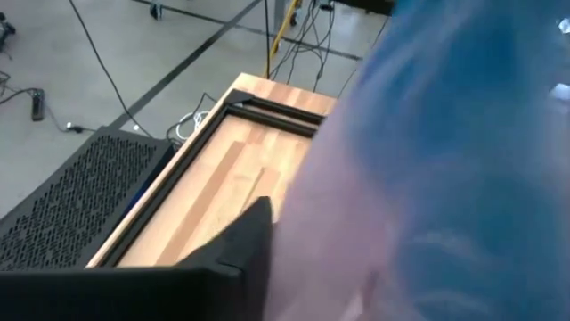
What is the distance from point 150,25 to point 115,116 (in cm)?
124.6

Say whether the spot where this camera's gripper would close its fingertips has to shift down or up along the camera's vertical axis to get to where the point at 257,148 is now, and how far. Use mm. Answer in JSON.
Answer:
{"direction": "up", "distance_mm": 53}

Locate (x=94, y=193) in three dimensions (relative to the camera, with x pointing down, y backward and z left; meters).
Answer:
(0.081, -0.752, 0.505)

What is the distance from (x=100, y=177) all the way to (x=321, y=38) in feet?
7.80

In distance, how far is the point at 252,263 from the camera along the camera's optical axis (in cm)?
6.6

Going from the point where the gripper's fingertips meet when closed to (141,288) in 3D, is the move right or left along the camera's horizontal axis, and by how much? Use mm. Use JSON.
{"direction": "left", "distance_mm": 28}

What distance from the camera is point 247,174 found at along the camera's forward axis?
1.993 ft

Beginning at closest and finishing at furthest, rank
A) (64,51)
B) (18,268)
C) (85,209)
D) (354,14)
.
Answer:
(18,268)
(85,209)
(64,51)
(354,14)

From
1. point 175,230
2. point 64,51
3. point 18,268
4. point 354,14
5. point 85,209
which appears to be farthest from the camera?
point 354,14

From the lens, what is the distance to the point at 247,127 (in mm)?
692

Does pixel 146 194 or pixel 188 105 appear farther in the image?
pixel 188 105

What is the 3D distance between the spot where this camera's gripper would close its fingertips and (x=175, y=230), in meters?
0.46

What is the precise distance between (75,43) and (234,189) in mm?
2486

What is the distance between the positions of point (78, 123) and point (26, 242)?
1.29 metres

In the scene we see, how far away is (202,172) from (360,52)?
240.7cm

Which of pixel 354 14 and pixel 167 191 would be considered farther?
pixel 354 14

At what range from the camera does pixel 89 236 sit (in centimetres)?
67.6

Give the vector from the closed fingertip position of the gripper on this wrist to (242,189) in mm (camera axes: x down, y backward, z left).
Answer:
(34, -472, 99)

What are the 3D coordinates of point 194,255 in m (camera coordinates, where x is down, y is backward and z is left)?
(0.021, -0.064, 0.021)

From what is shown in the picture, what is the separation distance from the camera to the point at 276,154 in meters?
0.65

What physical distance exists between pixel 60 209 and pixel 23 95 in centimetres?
161.9

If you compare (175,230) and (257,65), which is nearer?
(175,230)

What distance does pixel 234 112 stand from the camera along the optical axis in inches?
27.96

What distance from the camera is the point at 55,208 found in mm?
714

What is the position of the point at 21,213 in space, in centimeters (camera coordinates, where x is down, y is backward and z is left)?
(12.2, -69.4, 64.5)

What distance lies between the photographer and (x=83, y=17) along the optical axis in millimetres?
2511

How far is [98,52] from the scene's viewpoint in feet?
7.21
